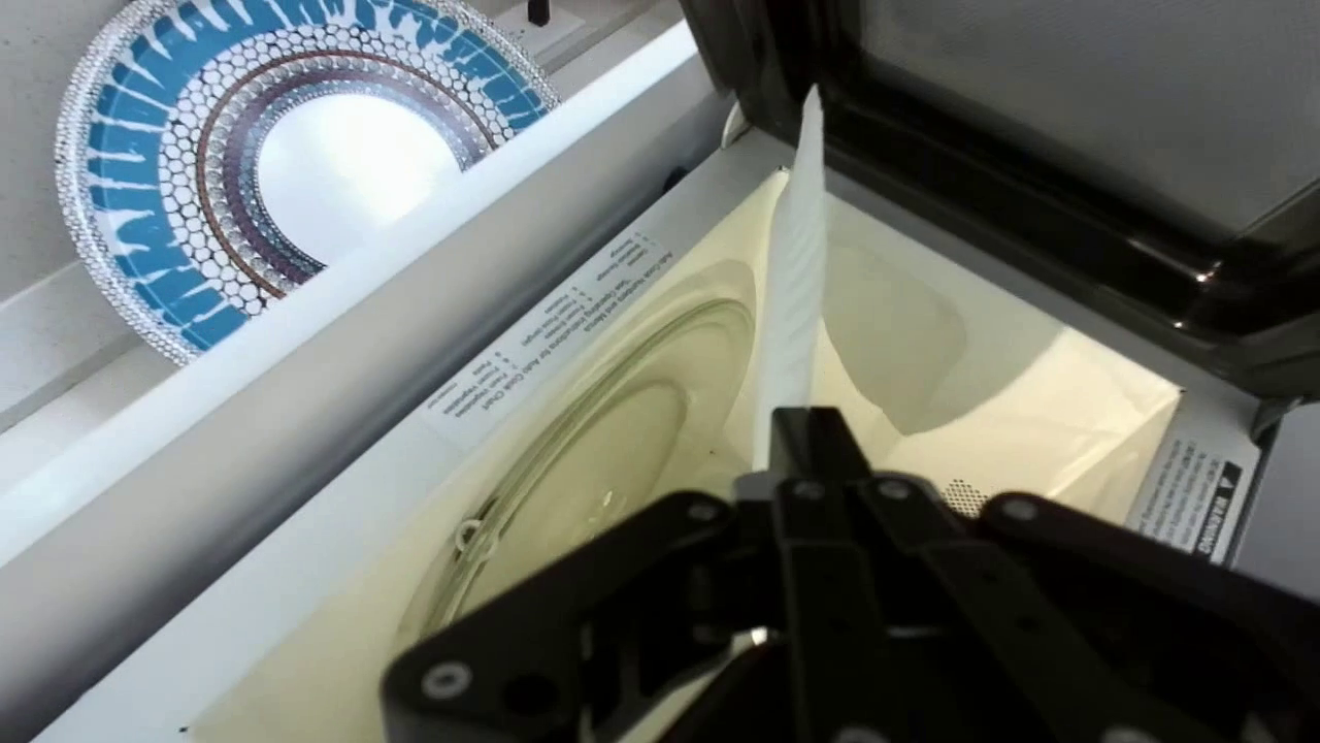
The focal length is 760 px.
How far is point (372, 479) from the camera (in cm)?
26.1
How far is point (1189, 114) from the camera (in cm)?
23.4
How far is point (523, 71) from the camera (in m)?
0.730
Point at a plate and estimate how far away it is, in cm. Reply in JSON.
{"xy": [272, 120], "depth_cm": 64.9}
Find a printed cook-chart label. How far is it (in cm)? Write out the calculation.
Pixel: (570, 316)
Opposite edges: (527, 312), (570, 360)
Apparent span = √((570 - 527)² + (360 - 312)²) = 64 px
Physical span ≈ 2.7 cm
Distance = focal length × physical span / apparent span = 760 × 2.7 / 64 = 32.1 cm
